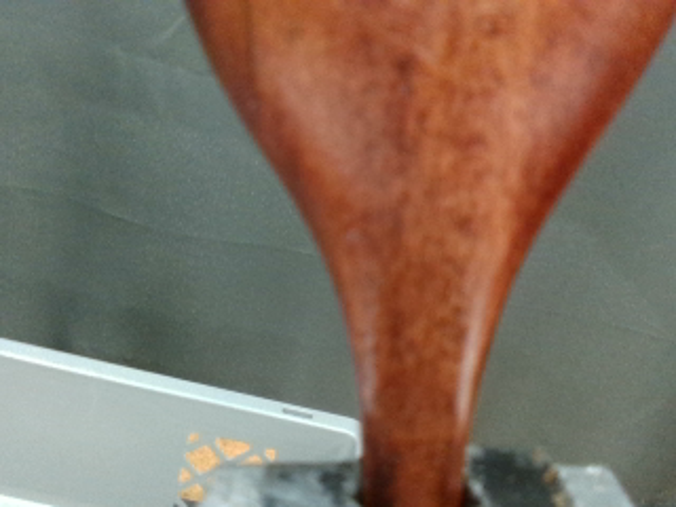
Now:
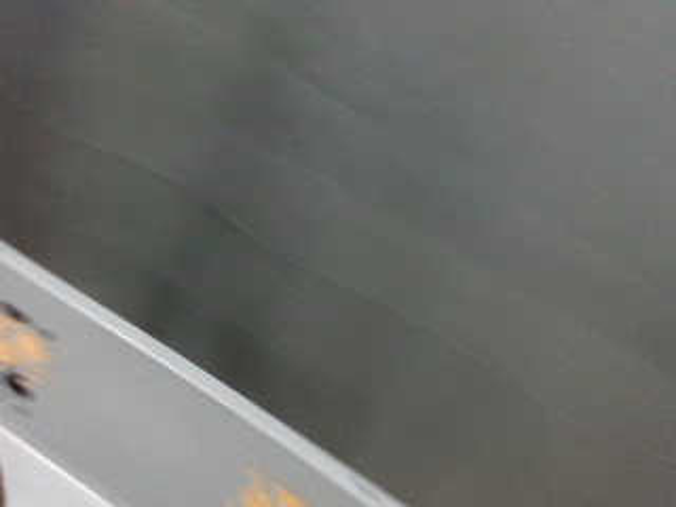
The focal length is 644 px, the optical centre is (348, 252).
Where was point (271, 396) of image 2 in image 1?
[199, 362]
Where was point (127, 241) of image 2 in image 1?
[4, 263]
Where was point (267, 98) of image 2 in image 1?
[95, 82]
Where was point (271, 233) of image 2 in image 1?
[146, 213]
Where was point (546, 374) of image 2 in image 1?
hidden
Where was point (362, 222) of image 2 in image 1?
[231, 177]
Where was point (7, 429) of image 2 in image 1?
out of view
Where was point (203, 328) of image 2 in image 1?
[112, 322]
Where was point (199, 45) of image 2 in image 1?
[6, 47]
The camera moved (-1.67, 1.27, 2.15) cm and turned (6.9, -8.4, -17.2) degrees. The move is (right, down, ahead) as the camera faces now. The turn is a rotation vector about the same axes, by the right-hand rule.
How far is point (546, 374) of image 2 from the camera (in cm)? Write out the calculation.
In image 1: hidden, so can't triangulate
Depth ≈ 50.9 cm
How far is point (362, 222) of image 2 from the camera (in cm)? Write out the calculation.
In image 1: (231, 177)
Lens distortion: small
Corrected for the turn = (231, 177) rotated by (-6.9, 8.4, 17.2) degrees = (341, 238)
Parallax in x = 341 - 362 = -21 px
Pixels from centre = 341 - 348 = -7 px
Depth = (focal length * move right - pixels from centre * move ahead) / parallax = (644 * (-1.67) - (-7) * 2.15) / (-21) = (-1075.48 - (-15.05)) / (-21) = -1060.43 / (-21) = 50.5 cm
